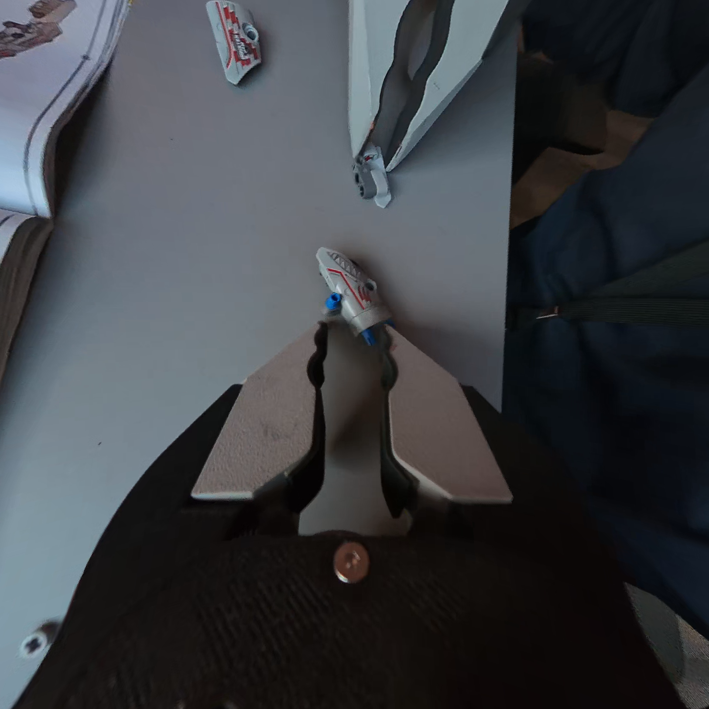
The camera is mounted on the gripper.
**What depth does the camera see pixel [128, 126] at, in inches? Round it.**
About 6 inches

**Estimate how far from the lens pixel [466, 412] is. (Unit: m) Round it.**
About 0.08 metres

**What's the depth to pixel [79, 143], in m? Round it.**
About 0.14 metres

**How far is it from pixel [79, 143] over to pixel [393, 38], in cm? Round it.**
About 16 centimetres

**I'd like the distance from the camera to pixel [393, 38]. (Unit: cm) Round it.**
About 13 centimetres

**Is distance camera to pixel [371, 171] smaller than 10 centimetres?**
No

